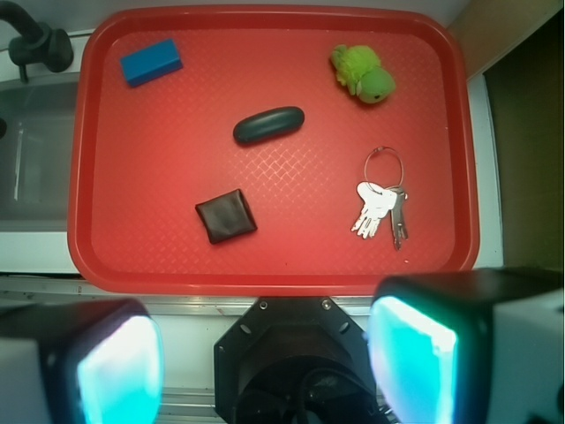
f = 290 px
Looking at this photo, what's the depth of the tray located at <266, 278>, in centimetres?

28.8 cm

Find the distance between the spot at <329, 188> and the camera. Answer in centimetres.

30.1 cm

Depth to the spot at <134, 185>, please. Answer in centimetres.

30.0 cm

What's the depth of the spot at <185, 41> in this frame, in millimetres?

314 mm

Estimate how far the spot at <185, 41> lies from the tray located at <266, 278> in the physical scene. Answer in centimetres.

27.3 cm

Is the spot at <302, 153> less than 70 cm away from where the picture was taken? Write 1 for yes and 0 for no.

1

